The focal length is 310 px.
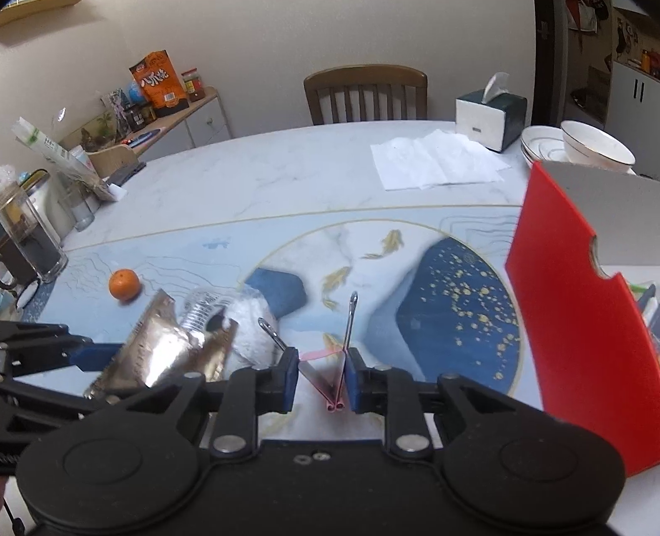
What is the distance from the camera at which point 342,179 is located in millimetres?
401

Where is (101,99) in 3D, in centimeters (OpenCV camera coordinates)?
(-79.4, -60.9, 75.1)

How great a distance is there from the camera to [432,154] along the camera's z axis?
16.42 inches

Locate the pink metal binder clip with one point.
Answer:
[325, 383]

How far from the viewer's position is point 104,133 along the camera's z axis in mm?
739

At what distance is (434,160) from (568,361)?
0.333 metres

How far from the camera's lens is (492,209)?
0.318 metres

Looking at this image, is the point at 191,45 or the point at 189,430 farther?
the point at 191,45

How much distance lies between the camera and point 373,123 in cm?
54.4

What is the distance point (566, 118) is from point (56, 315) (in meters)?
3.404

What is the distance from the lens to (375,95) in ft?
3.403

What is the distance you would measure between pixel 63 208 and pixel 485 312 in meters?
0.700

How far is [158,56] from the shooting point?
76.3 cm

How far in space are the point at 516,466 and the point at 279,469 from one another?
0.045 m

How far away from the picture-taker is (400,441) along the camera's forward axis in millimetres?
56

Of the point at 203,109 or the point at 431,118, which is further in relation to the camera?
the point at 431,118

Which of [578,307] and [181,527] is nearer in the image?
[181,527]

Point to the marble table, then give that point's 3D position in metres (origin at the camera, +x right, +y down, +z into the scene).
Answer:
(287,172), at (-0.062, -0.141, 0.440)

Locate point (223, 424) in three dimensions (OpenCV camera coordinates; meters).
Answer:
(-0.024, 0.035, 0.060)
